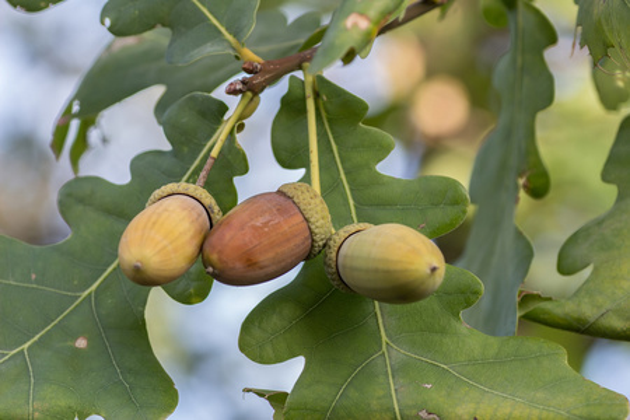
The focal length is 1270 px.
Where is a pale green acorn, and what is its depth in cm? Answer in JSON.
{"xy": [384, 262], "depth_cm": 26.1}
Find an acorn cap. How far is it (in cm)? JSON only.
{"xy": [191, 193], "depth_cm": 29.2}
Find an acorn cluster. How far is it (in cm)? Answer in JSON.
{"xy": [275, 244], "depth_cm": 27.7}
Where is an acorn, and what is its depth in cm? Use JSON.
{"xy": [268, 235], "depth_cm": 27.6}
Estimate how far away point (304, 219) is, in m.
0.29
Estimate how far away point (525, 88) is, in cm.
40.2
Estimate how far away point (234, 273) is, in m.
0.27
